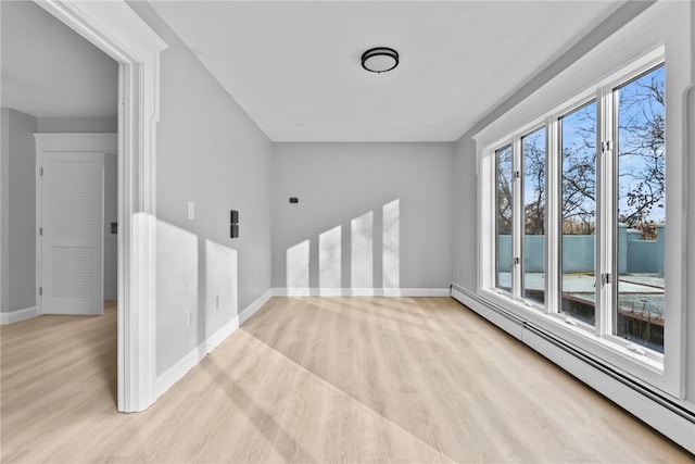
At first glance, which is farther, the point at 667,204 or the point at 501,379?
the point at 501,379

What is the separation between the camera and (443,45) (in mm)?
2670

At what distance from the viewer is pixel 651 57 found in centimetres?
203

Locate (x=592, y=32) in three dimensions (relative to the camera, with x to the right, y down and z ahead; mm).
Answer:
(1756, -1433, 2402)

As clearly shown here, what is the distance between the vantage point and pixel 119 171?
2.02 meters

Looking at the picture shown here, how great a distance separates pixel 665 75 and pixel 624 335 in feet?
5.38

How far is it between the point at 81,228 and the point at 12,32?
2605 mm

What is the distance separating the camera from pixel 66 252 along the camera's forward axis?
176 inches

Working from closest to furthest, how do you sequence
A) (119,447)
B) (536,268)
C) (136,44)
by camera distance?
(119,447)
(136,44)
(536,268)

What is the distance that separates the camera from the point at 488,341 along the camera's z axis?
3377mm

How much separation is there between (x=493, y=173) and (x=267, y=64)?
127 inches

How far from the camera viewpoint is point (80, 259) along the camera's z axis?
4473 millimetres

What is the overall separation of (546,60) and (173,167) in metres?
3.16

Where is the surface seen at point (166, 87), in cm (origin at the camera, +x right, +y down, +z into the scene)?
(-127, -101, 235)

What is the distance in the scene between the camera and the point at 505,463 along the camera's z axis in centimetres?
159

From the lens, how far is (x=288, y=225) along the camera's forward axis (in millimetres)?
5742

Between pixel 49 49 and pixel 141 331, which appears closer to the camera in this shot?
pixel 141 331

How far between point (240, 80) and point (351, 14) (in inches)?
58.1

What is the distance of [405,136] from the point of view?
17.5ft

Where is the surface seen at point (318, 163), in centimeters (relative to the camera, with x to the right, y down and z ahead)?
(-49, -117, 575)

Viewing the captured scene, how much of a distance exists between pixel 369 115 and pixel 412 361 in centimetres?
302

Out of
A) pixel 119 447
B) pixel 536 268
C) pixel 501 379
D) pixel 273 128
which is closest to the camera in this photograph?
pixel 119 447

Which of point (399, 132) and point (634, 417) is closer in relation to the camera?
point (634, 417)
